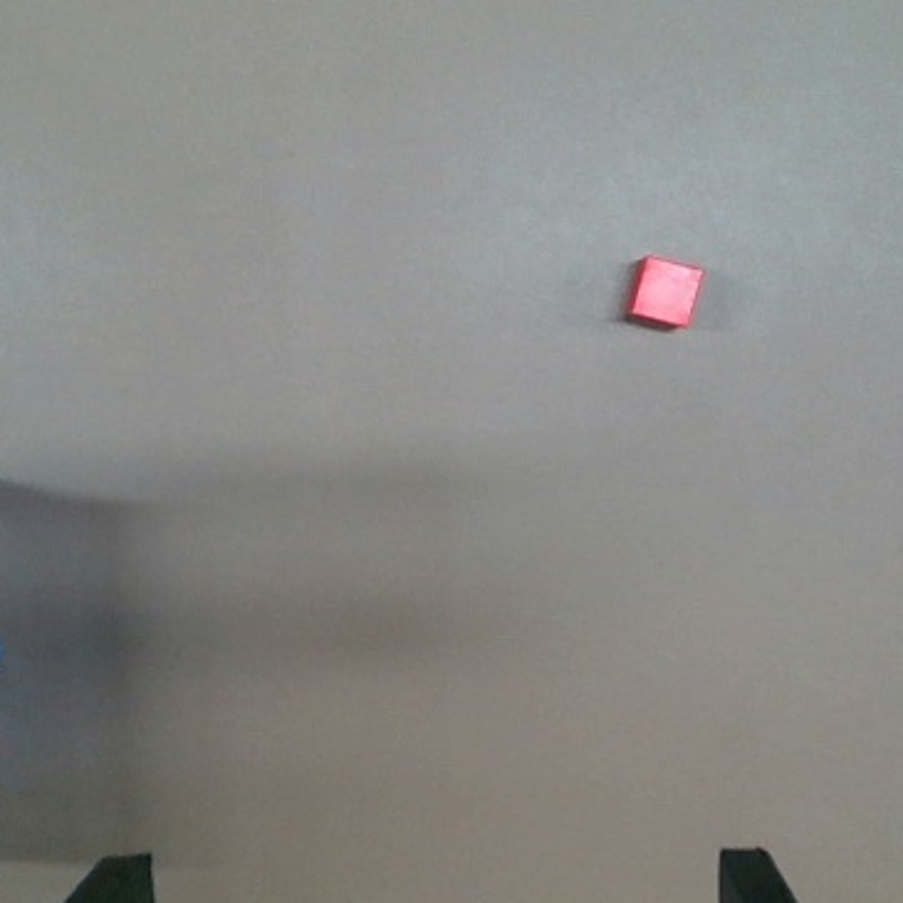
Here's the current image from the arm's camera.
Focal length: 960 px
**Which direction of camera yaw, right or left, would bring the red cube located at (x=664, y=283) closer to the middle of the image?**
right

**Swinging the camera to the left, is the red cube located at (x=664, y=283) lost from view later or earlier than the middle of the current shot?**
earlier

